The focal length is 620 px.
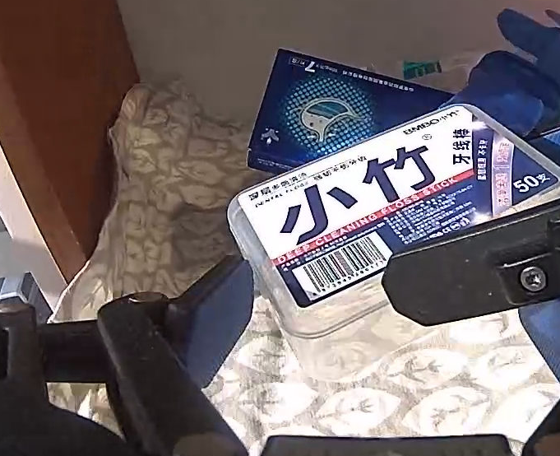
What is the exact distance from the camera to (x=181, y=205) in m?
0.318

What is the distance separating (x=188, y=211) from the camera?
1.048 feet

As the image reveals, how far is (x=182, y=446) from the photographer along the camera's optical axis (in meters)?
0.069

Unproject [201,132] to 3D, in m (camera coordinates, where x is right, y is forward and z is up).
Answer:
(-0.048, 0.362, 0.055)

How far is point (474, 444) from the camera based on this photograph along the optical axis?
6.5cm

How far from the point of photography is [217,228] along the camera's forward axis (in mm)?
305

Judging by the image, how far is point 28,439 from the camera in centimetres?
6.7

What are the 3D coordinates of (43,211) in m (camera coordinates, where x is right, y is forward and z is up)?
(-0.091, 0.224, 0.004)

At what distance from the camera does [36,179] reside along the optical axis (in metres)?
0.217

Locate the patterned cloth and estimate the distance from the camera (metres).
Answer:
[174, 202], 0.315 metres

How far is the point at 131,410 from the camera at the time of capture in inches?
3.10
